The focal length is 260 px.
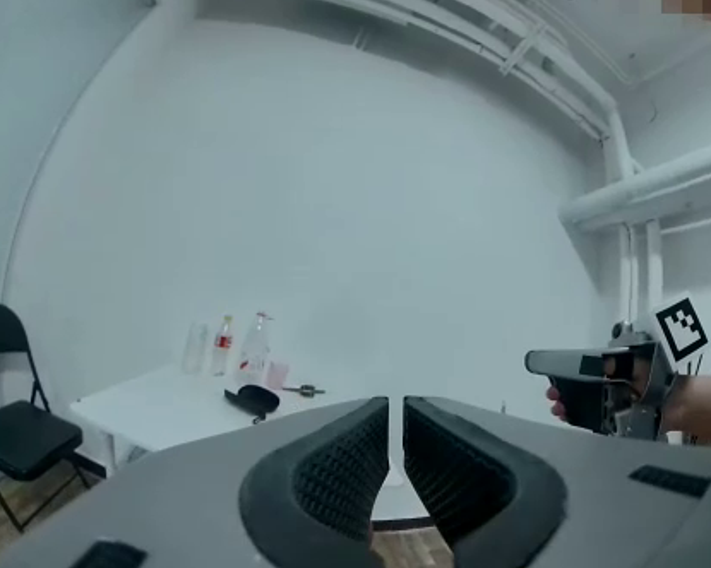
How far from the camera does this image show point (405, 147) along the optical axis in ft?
4.15

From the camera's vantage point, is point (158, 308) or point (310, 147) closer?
point (158, 308)

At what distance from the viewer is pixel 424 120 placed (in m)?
1.30

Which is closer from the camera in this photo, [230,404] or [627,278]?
[230,404]

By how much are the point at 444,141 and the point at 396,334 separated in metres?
1.12

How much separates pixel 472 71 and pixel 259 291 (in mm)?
2033

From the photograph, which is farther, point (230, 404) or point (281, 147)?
point (281, 147)

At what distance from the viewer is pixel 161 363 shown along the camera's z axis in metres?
0.98

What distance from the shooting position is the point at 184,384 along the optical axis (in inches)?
32.68

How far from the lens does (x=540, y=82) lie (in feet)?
3.73

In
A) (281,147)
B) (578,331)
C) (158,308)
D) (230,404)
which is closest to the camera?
(230,404)

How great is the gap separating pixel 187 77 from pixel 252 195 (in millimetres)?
893

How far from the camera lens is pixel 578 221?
1383 mm

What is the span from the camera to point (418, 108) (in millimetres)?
1306

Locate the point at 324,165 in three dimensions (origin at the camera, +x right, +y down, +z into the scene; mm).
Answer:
(-160, -573, 1186)

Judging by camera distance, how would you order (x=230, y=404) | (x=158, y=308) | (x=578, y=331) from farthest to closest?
(x=578, y=331) > (x=158, y=308) > (x=230, y=404)

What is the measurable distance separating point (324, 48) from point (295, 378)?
1844mm

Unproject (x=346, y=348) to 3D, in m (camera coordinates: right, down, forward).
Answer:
(-0.041, 0.284, 1.134)

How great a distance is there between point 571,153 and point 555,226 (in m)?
0.80

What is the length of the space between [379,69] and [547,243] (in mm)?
1549

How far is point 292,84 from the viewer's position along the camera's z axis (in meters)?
1.20

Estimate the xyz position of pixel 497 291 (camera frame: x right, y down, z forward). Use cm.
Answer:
(77.4, 4.9, 128.3)

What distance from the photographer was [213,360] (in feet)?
3.32
